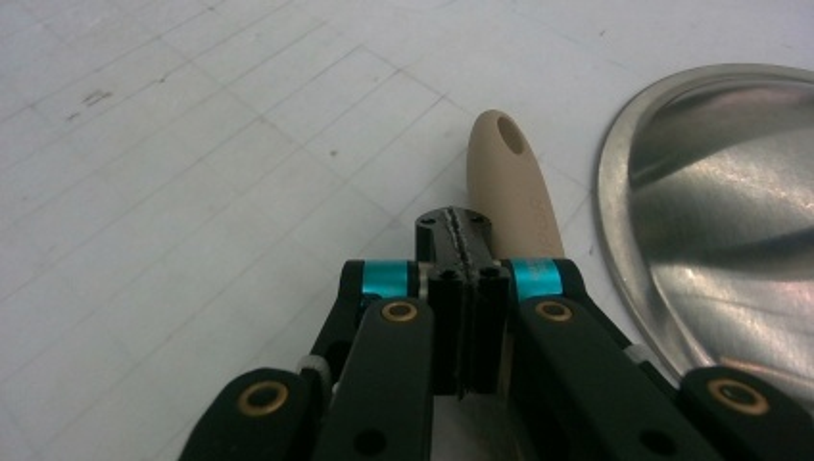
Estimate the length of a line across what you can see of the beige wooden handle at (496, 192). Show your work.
True size ≈ 1.8 cm
Edges: (470, 202), (541, 178)
Apparent size = sqrt((541 - 470)^2 + (202 - 178)^2) = 75 px
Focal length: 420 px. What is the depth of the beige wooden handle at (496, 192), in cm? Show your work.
Depth = focal length * true size / apparent size = 420 * 1.8 / 75 = 10.1 cm
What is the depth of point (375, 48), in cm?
15.6
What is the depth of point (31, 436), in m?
0.091
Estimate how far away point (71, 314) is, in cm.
10.4
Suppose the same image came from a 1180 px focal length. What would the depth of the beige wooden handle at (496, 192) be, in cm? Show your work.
Depth = focal length * true size / apparent size = 1180 * 1.8 / 75 = 28.3 cm
